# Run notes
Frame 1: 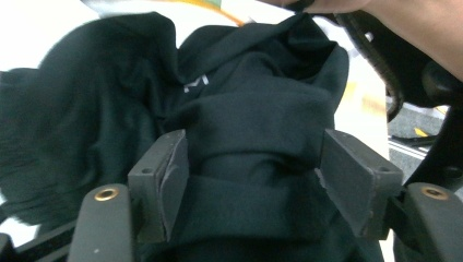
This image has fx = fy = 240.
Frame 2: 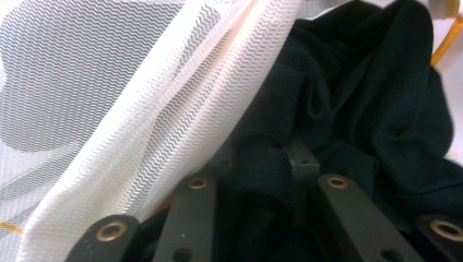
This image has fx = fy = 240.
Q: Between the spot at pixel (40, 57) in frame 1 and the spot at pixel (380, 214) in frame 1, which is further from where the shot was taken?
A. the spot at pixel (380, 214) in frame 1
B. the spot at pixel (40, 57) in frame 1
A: B
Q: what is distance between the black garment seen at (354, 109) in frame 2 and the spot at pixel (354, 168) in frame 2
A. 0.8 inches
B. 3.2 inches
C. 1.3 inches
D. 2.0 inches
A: C
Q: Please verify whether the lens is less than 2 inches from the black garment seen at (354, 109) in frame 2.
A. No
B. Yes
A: A
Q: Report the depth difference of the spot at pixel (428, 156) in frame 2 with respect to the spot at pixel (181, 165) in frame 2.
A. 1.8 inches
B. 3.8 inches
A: A
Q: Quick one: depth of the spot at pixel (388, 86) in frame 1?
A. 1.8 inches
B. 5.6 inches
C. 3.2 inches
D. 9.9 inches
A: D
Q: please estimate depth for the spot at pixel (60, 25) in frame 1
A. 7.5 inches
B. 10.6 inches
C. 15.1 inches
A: B
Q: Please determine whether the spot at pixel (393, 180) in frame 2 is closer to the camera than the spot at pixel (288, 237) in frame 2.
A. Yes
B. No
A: B
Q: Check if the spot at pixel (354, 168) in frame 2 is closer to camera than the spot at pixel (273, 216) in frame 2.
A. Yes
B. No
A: B
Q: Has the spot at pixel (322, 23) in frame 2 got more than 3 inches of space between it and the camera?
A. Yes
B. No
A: A
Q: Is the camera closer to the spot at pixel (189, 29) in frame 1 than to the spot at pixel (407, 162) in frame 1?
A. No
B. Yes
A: B
